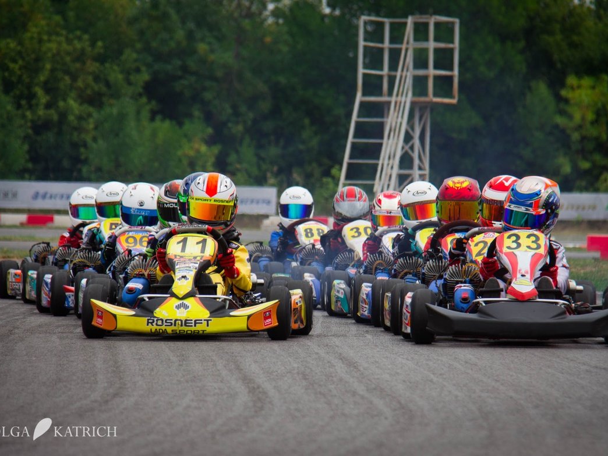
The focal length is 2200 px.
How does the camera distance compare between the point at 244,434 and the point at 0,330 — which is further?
the point at 0,330

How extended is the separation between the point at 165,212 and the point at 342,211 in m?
5.61

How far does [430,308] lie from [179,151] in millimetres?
64249

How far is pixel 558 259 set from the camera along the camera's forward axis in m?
17.3

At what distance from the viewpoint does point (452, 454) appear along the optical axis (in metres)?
8.94

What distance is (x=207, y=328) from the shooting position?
15.9 m

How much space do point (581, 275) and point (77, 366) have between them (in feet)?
68.4

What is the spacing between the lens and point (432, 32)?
203 ft

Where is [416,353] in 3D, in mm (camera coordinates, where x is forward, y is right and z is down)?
(15269, 778, 869)

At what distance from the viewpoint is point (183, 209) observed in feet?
63.9

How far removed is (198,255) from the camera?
16.9 m

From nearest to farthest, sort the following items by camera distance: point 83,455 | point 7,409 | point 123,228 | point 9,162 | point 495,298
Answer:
point 83,455
point 7,409
point 495,298
point 123,228
point 9,162

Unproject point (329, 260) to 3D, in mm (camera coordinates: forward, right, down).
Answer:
(26967, 311, 393)

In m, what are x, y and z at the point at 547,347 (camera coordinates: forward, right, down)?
(16.15, 1.79, 0.88)

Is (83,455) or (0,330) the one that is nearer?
(83,455)

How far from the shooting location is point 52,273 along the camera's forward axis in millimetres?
22171

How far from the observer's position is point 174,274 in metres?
16.6

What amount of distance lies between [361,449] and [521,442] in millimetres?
767

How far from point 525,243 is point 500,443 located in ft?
24.4

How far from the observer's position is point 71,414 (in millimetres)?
10413

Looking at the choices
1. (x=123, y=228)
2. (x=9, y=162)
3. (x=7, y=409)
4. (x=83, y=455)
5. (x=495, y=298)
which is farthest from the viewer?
(x=9, y=162)

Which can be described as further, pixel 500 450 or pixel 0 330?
pixel 0 330

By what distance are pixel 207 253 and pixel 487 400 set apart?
5921mm
